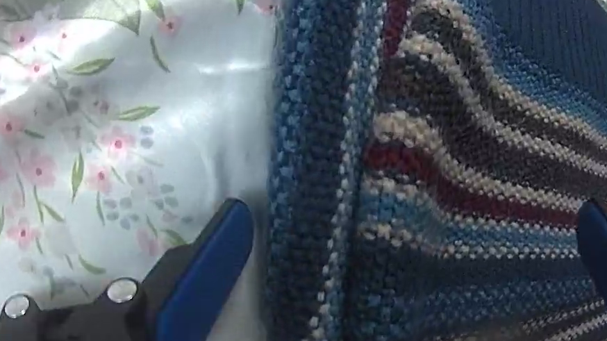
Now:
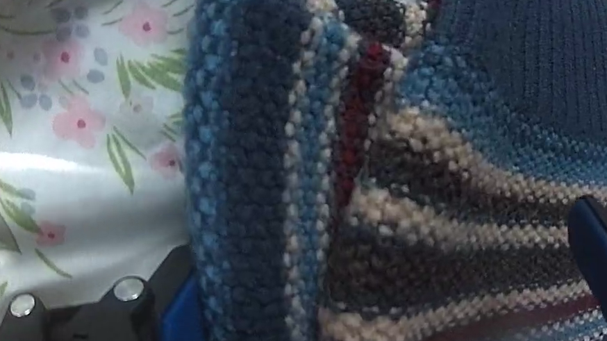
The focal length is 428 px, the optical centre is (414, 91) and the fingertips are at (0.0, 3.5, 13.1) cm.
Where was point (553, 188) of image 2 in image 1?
[536, 106]
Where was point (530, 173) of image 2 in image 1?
[517, 87]
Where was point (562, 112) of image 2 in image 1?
[540, 51]
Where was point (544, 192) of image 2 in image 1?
[529, 107]
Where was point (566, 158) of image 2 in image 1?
[545, 85]
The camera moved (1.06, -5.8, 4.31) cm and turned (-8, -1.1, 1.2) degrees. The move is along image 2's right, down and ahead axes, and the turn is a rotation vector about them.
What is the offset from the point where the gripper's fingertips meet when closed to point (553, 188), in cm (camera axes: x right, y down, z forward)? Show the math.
Same point in image 1: (536, 106)
Lens distortion: small
With the camera's turn undone = (536, 106) rotated by (8, 1.1, -1.2) degrees = (545, 43)
Parallax in y = 43 − 188 = -145 px
Pixels from centre = 43 − 91 = -48 px
Depth = (focal length × move down − pixels from centre × move ahead) ÷ parallax = (428 × (-5.8) − (-48) × 4.31) ÷ (-145) = (-2482.4 − (-206.88)) ÷ (-145) = -2275.52 ÷ (-145) = 15.7 cm
Right of the camera ≈ 5.4 cm
Down from the camera ≈ 3.8 cm
From the fingertips = (right, down, depth) − fingertips = (5.4, 3.8, 15.7) − (0.0, 3.5, 13.1) = (5.4, 0.3, 2.6) cm
Between the fingers? no
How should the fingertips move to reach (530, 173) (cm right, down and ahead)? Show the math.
Same point in image 1: (517, 87)
Lens distortion: small
With the camera's turn undone = (517, 87) rotated by (8, 1.1, -1.2) degrees = (526, 24)
Parallax in y = 24 − 173 = -149 px
Pixels from centre = 24 − 91 = -67 px
Depth = (focal length × move down − pixels from centre × move ahead) ÷ parallax = (428 × (-5.8) − (-67) × 4.31) ÷ (-149) = (-2482.4 − (-288.77)) ÷ (-149) = -2193.63 ÷ (-149) = 14.7 cm
Right of the camera ≈ 4.2 cm
Down from the camera ≈ 3.0 cm
From the fingertips = (right, down, depth) − fingertips = (4.2, 3.0, 14.7) − (0.0, 3.5, 13.1) = (4.2, -0.5, 1.6) cm
Between the fingers? no
